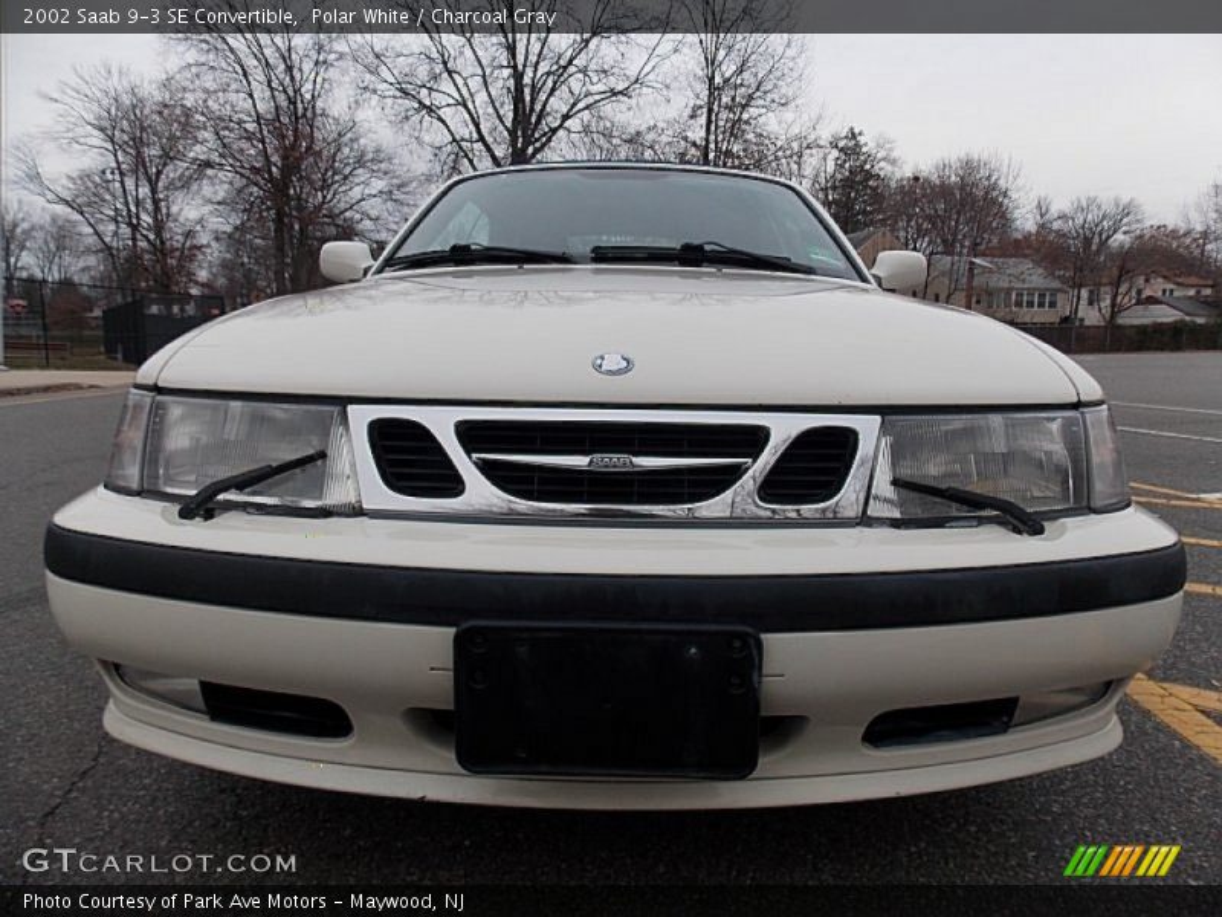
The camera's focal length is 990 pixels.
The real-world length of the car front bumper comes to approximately 1.43 meters.
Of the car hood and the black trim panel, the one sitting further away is the car hood.
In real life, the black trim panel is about 1.43 meters long.
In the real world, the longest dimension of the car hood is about 1.38 meters.
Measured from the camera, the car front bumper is 1.23 meters away.
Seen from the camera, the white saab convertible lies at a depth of 1.33 meters.
